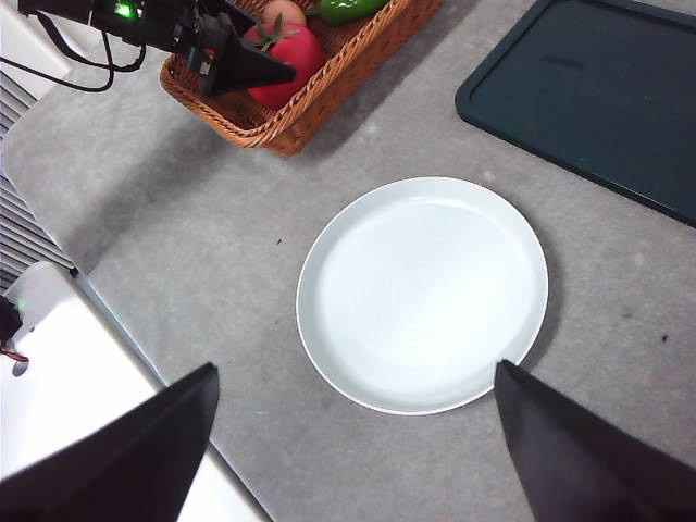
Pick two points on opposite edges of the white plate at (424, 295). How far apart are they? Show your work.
Real size: about 18.5 cm
Opposite edges: (327, 382), (514, 208)
Size in the image = sqrt((514 - 327)^2 + (382 - 208)^2) = 255 px
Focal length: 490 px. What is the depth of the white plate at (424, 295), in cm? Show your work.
Depth = focal length * real size / size in the image = 490 * 18.5 / 255 = 35.5 cm
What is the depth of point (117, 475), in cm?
8.0
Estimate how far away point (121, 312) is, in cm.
46.6
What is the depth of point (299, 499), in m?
0.337
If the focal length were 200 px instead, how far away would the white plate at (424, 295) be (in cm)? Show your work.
Depth = focal length * real size / size in the image = 200 * 18.5 / 255 = 14.5 cm
